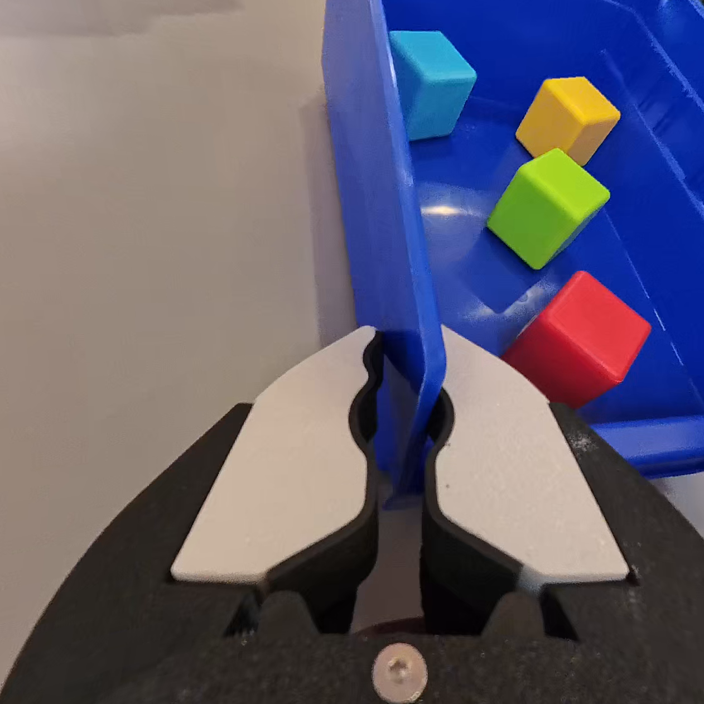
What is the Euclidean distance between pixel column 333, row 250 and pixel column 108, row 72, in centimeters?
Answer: Approximately 16.5cm
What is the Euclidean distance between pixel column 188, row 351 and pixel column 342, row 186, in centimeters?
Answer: Approximately 10.2cm
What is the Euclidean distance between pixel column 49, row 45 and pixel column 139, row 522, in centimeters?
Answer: Approximately 30.8cm
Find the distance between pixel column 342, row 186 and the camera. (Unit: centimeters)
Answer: Approximately 21.7cm
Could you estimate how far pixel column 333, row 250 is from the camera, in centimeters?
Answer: Approximately 23.4cm
